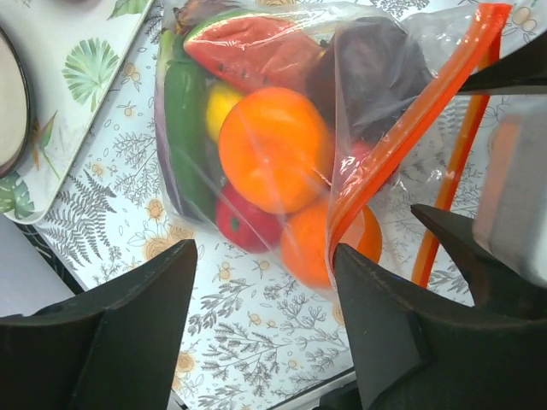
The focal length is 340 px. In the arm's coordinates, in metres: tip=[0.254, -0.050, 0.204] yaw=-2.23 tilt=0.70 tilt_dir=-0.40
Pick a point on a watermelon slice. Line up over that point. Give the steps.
Watermelon slice: at (253, 50)
Where the gripper would land: (306, 187)
Error right in the image: about -0.028 m
Error up in the image: about 0.103 m
Image right, in the arm's axes = (cos(yaw), sin(yaw)) = (cos(-2.23), sin(-2.23)) = (-0.612, -0.790)
Image up, in the arm's axes = (-sin(yaw), cos(yaw)) = (0.790, -0.612)
Move = error right * image right + error up * image up = -0.028 * (-0.612, -0.790) + 0.103 * (0.790, -0.612) = (0.099, -0.041) m
Goal = tip + move = (0.254, -0.050) + (0.099, -0.041) = (0.353, -0.091) m
Distance to move = sqrt(0.099^2 + (-0.041)^2) = 0.107 m
Lined up before the move (within 0.02 m)? 0.107 >= 0.02, so no
